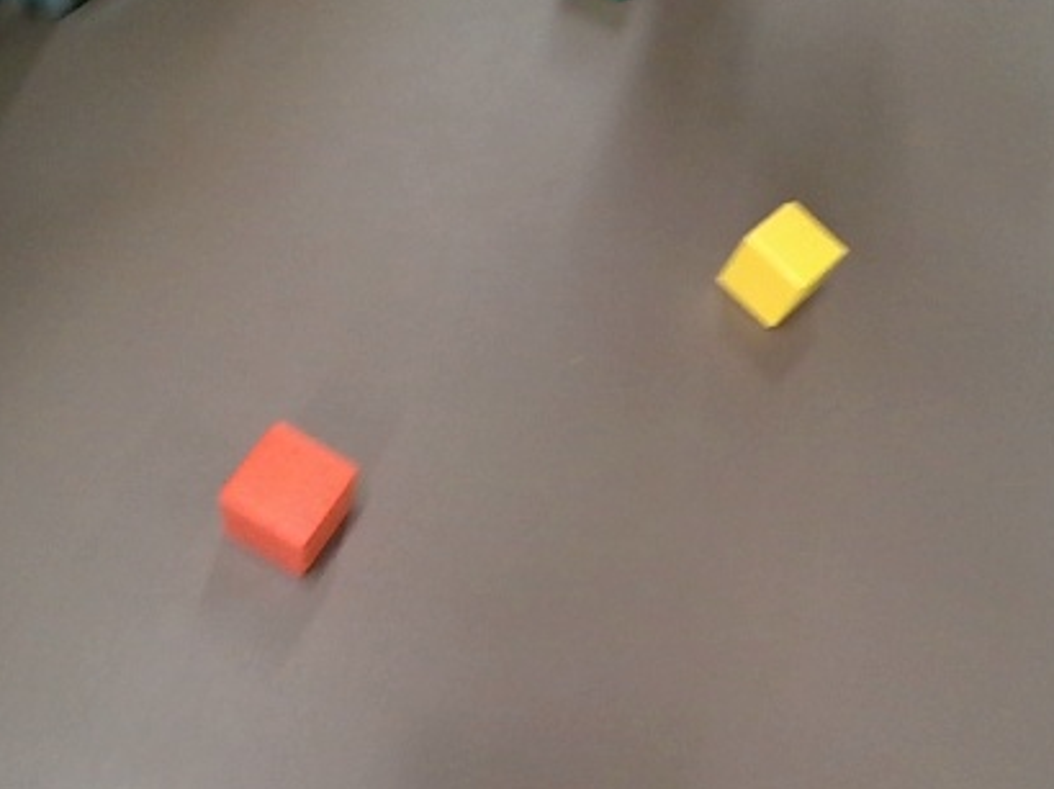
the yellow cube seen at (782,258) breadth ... 7 centimeters
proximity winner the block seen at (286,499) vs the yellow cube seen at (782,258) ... The block
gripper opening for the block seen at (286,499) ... 6 centimeters
